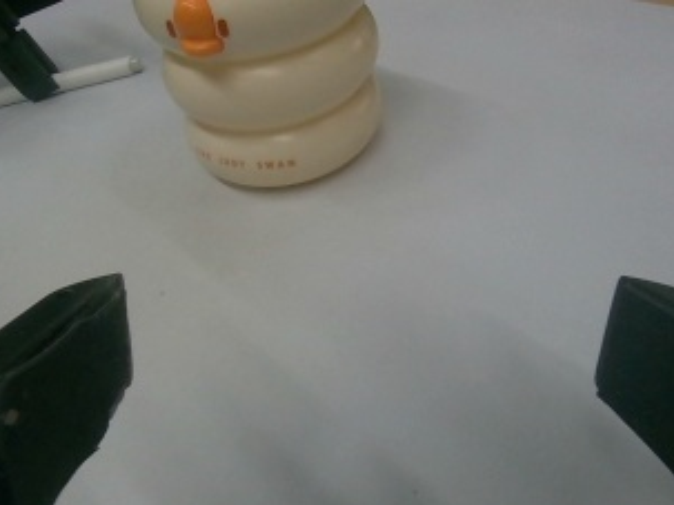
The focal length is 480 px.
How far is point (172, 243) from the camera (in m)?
0.23
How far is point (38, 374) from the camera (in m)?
0.06
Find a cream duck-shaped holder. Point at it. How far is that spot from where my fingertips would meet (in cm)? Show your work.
Where the fingertips would meet: at (350, 303), depth ~ 11.2 cm
Cream duck-shaped holder: at (270, 61), depth ~ 18.9 cm
Forward = object depth - fingertip depth = 18.9 - 11.2 = 7.7 cm
Right of the fingertips ~ -2.5 cm
Down from the fingertips ~ -8.9 cm
Straight-line distance = sqrt(forward**2 + right**2 + down**2) = sqrt(7.7**2 + (-2.5)**2 + (-8.9)**2) = 12.0 cm
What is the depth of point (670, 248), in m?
0.18
